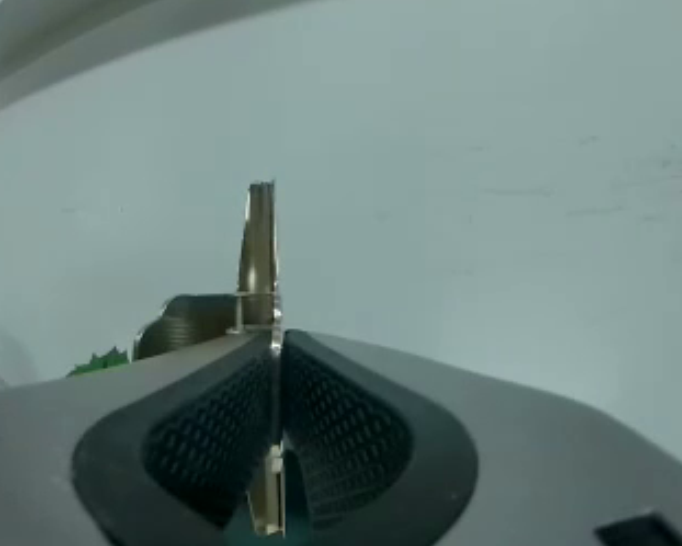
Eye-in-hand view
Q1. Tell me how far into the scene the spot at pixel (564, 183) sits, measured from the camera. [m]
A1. 0.347m.

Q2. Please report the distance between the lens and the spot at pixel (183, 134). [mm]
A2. 432mm.

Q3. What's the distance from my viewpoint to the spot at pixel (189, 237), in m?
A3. 0.470m.

